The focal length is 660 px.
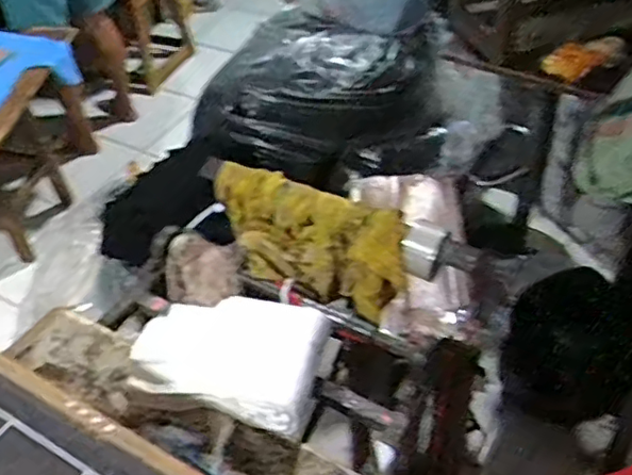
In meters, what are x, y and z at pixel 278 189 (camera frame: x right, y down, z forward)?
(-0.061, -0.078, 1.063)

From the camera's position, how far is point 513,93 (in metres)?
1.688

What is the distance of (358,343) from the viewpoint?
972 millimetres

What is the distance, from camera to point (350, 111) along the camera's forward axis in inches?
64.41

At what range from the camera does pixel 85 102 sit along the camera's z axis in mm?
2567

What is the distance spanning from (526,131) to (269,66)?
2.834 feet

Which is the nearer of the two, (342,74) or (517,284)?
(342,74)

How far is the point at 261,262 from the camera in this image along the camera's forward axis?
1.069 m

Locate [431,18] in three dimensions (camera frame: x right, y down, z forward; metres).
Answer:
(0.303, -0.574, 1.724)

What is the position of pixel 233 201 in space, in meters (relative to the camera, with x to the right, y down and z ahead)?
(-0.143, -0.062, 1.137)

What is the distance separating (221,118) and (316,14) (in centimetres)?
36.2

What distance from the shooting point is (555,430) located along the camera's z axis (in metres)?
1.679

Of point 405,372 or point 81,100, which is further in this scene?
point 81,100

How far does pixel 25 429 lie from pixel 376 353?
0.503 metres

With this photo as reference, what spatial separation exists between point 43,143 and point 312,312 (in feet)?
5.727

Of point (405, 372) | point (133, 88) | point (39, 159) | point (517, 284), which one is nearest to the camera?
point (405, 372)

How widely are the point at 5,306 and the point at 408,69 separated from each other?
139.9 centimetres

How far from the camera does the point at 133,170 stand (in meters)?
1.906

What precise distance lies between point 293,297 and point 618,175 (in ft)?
2.220

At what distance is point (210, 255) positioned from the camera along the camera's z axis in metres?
1.023

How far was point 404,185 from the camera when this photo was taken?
4.852 ft

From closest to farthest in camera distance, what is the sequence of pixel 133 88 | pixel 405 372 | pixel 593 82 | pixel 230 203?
pixel 405 372 → pixel 230 203 → pixel 593 82 → pixel 133 88

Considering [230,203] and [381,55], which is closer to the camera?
[230,203]
